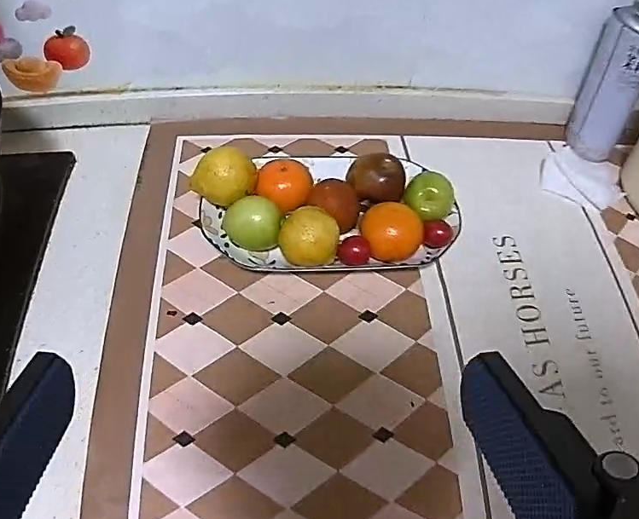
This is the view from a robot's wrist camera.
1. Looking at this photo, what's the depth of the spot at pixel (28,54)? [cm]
55.5 centimetres
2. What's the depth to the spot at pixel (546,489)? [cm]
8.0 centimetres
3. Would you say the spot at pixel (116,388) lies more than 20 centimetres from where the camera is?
Yes
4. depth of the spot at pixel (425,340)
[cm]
49.3 centimetres
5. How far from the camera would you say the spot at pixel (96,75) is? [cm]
60.0 centimetres
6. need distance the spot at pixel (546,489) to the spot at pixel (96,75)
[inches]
26.5 inches
